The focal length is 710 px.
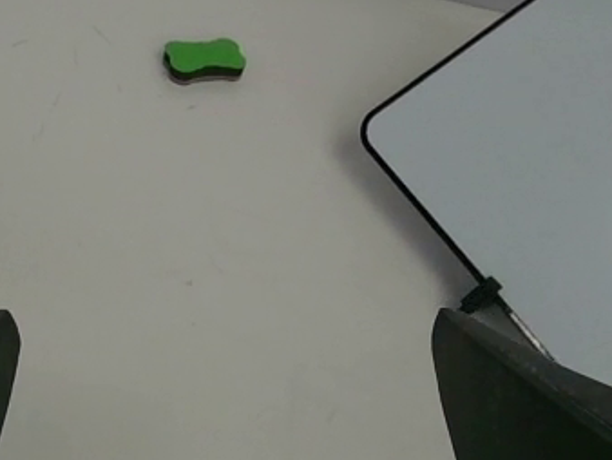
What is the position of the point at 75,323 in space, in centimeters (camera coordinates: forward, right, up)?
(46.1, -15.4, -6.2)

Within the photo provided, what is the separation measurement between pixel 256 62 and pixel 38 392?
1.234 feet

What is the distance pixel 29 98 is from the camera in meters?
0.561

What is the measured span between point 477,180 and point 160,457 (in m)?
0.326

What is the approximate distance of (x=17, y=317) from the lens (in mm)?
450

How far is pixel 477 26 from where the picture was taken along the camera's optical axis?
821 mm

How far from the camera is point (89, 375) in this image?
17.45 inches

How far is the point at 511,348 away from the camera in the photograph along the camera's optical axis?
0.119 m

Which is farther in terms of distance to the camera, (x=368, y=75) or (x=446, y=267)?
(x=368, y=75)

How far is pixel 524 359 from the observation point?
11.3 centimetres

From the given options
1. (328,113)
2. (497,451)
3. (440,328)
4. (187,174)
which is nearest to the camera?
(497,451)

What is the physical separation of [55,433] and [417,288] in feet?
0.961

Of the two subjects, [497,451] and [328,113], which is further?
[328,113]

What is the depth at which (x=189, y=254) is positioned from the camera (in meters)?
0.520

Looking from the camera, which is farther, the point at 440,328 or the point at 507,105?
the point at 507,105

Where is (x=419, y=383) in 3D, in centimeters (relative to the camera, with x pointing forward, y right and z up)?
(51.8, 8.0, -11.0)

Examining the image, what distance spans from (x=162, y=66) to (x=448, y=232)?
0.948 feet

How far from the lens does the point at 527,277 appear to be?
0.554m

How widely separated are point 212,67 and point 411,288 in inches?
10.26

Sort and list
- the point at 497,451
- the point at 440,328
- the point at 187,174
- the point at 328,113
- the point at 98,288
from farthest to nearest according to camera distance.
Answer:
1. the point at 328,113
2. the point at 187,174
3. the point at 98,288
4. the point at 440,328
5. the point at 497,451

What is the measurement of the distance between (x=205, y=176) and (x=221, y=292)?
0.107m

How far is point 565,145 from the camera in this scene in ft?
1.902

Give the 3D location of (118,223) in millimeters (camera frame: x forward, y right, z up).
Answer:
(517, -140, 5)
